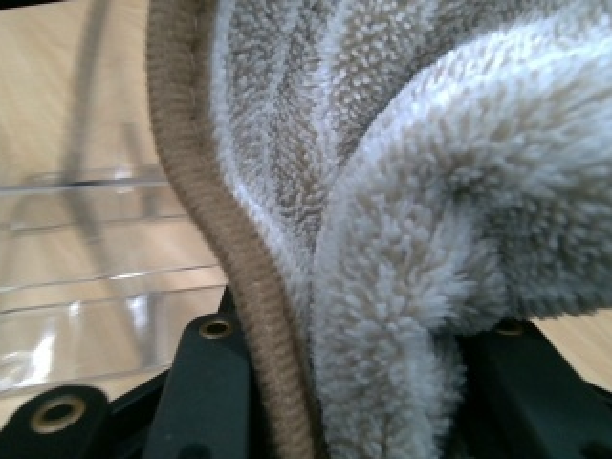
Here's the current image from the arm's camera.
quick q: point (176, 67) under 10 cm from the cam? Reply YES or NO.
YES.
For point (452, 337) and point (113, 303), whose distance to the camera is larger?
Point (113, 303).
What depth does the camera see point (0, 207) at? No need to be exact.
~24 cm.
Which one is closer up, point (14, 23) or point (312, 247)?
Point (312, 247).
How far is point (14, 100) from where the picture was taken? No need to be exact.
~31 cm.
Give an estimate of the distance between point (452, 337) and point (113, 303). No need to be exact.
~19 cm.
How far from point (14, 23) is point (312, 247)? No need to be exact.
~44 cm.
